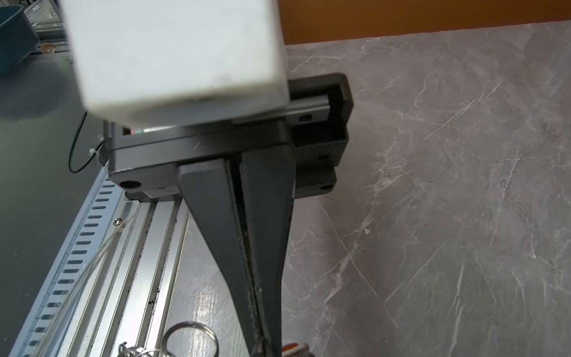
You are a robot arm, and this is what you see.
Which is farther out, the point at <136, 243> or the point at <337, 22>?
As for the point at <136, 243> and the point at <337, 22>, the farther away is the point at <337, 22>.
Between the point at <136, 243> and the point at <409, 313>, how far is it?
The point at <136, 243> lies at a distance from the point at <409, 313> of about 283 mm.
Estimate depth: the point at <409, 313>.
Seen from the camera, the point at <409, 313> lies at a depth of 255 mm.
